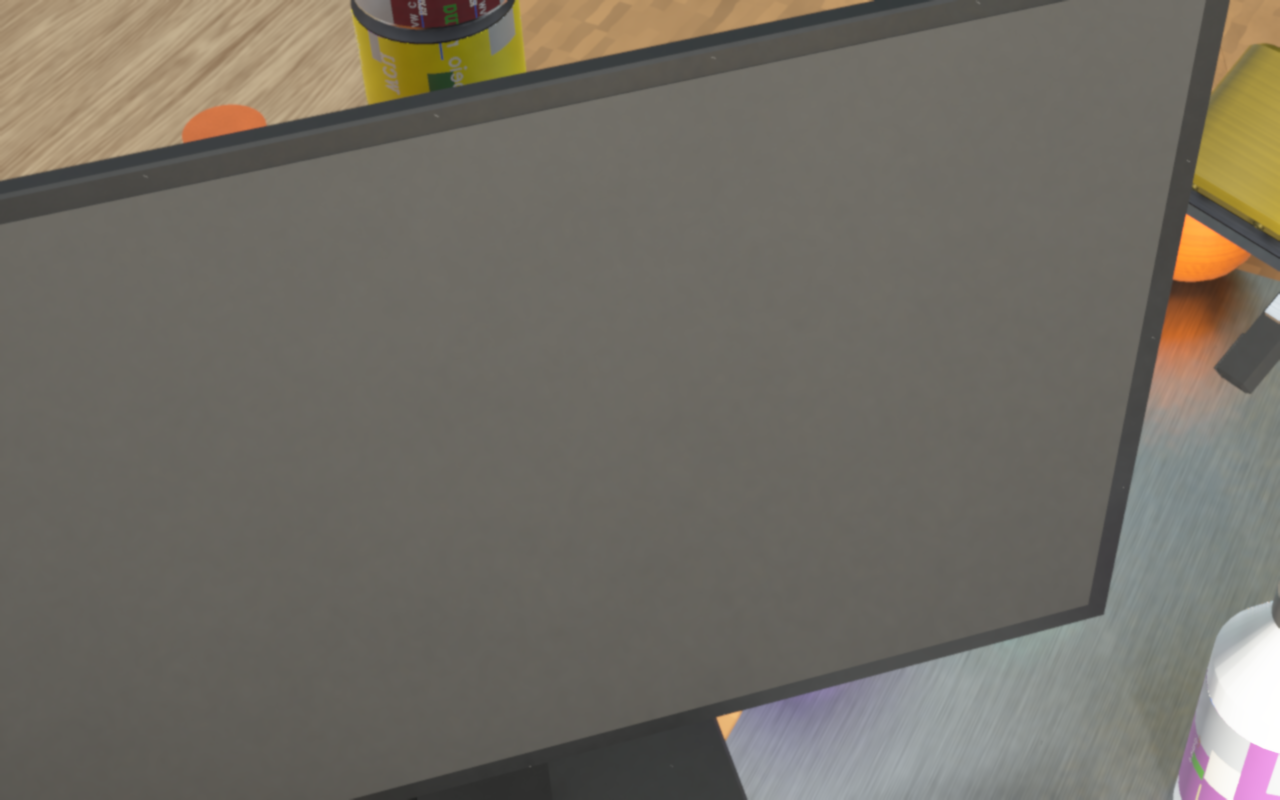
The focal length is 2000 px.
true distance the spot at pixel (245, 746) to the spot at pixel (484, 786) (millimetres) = 118
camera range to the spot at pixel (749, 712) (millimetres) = 903
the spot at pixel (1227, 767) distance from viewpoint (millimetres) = 797
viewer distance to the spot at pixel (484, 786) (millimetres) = 820
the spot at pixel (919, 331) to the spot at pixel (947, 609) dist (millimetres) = 165
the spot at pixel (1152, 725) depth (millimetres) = 889
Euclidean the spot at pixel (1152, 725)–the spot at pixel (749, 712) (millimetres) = 179
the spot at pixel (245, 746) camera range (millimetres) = 741
